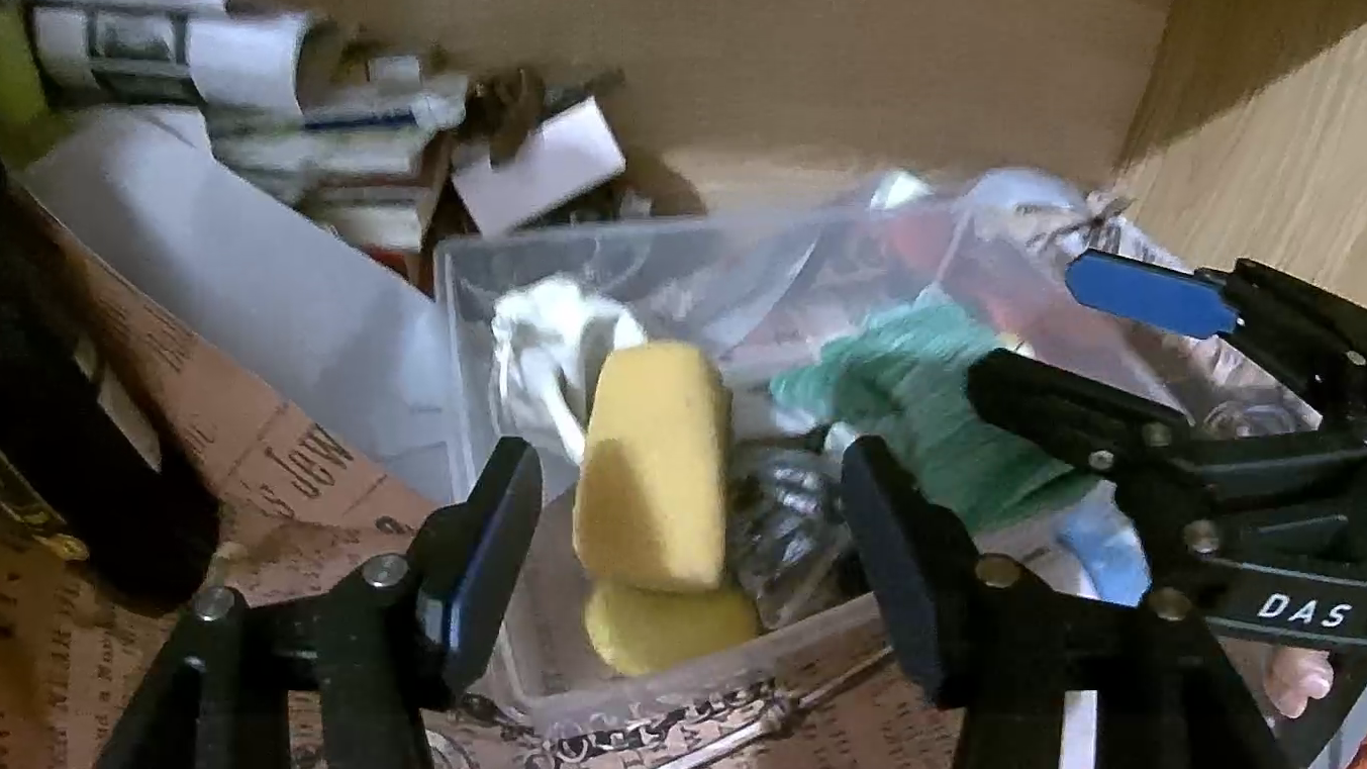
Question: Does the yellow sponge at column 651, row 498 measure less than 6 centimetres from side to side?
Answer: yes

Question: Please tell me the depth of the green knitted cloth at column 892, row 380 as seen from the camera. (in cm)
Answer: 18.2 centimetres

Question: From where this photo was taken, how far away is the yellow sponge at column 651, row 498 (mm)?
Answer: 136 millimetres

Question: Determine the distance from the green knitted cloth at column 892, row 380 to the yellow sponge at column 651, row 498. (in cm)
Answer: 8.6 centimetres

